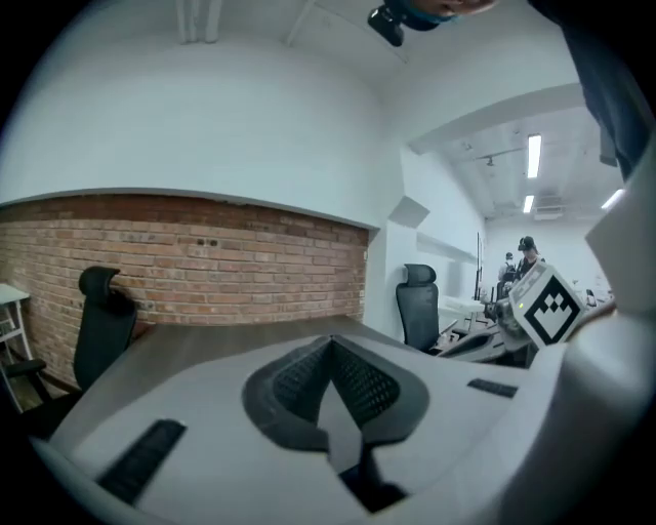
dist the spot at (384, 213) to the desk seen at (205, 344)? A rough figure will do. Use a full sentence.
The Euclidean distance from the spot at (384, 213) to the desk seen at (205, 344) measures 1297mm.
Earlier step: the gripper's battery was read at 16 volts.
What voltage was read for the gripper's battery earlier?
16 volts
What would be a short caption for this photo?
Gripper over an office table
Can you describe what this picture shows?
A fisheye view from a gripper shows its dark, textured fingers over a pale tabletop in an office, with black chairs by the walls and people in the background.
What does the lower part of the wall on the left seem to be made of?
Brick
